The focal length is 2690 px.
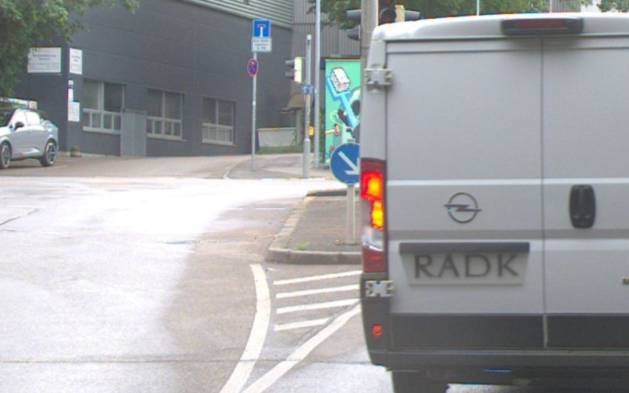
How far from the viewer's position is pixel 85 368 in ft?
58.4

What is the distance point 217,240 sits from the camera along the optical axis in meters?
29.7

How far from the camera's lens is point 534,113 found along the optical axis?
1365cm

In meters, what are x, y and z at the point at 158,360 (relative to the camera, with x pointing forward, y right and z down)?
(18.04, -1.04, 1.09)

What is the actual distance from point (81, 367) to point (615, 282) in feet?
16.6

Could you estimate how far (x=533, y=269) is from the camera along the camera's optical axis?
13662 mm

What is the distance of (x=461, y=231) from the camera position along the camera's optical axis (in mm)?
13741

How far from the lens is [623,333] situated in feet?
44.4

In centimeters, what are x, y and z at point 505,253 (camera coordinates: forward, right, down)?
(1368, 97, 29)

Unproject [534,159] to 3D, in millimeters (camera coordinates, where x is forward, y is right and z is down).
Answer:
(13631, 1118, -186)

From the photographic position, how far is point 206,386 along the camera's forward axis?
16.5 meters

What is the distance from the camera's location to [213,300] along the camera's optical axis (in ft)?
73.5

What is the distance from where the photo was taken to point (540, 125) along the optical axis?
44.7ft
